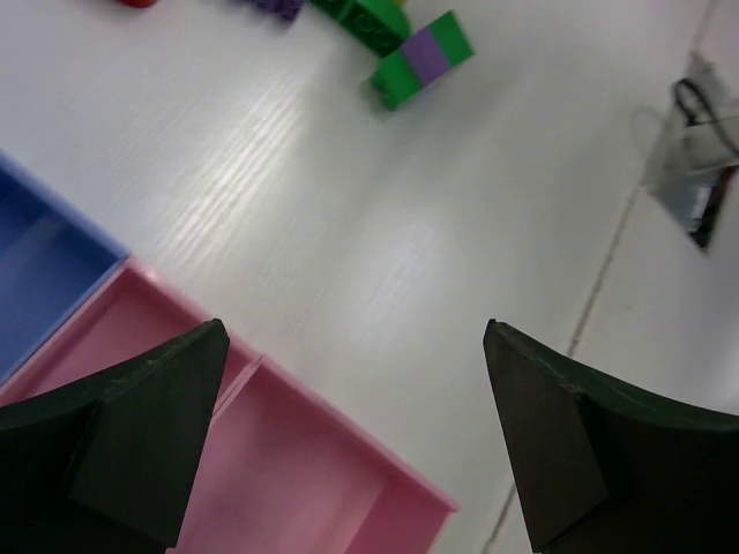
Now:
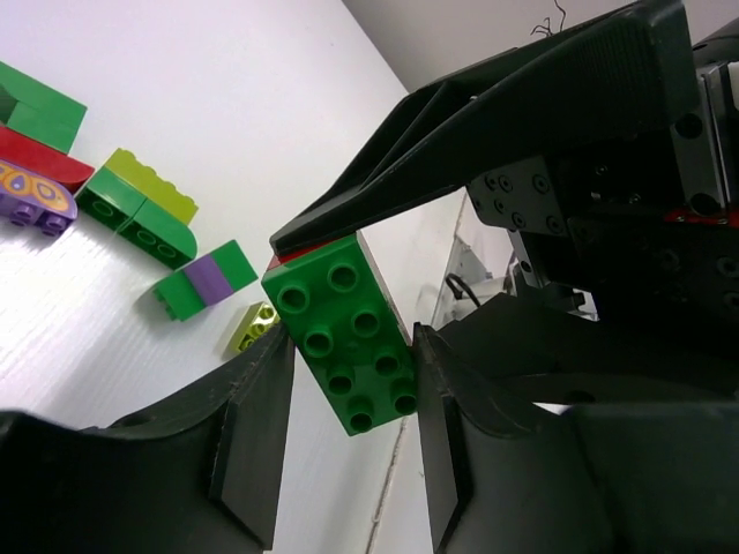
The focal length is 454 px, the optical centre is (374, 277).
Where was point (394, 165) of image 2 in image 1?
moved
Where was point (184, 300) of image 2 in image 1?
[402, 82]
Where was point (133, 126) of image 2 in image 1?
out of view
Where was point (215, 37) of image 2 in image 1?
out of view
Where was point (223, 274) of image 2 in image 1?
[441, 47]
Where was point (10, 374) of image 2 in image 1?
[267, 141]
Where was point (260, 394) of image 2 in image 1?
on the gripper
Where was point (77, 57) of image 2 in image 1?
out of view
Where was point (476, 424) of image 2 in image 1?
on the gripper
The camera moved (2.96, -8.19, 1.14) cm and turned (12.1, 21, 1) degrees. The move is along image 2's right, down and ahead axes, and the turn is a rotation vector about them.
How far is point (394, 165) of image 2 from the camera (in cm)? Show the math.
Match in image 1: it moved, so can't triangulate
Estimated depth ≈ 12.9 cm
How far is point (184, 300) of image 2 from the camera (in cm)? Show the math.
Match in image 1: (402, 82)
Lens distortion: small
Corrected for the turn = (402, 82) rotated by (-12.1, -21, -1) degrees = (232, 183)
Shift in y = 183 - 300 = -117 px
Pixels from centre = 183 - 277 = -94 px
Depth = (focal length · move down - pixels from centre · move ahead) / shift = (454 · (-8.19) - (-94) · 1.14) / (-117) = (-3718.26 - (-107.16)) / (-117) = -3611.1 / (-117) = 30.9 cm
